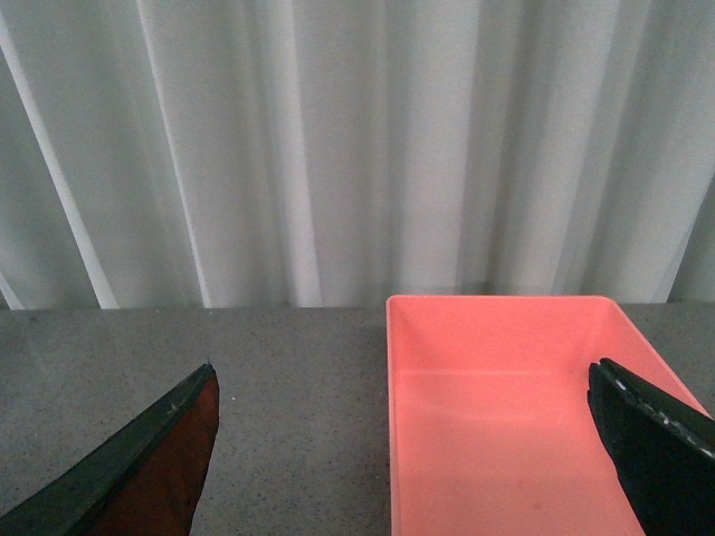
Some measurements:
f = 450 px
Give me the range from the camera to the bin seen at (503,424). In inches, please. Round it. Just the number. 18
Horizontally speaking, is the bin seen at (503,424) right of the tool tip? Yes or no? Yes.
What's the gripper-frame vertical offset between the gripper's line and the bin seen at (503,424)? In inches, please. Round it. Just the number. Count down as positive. 12
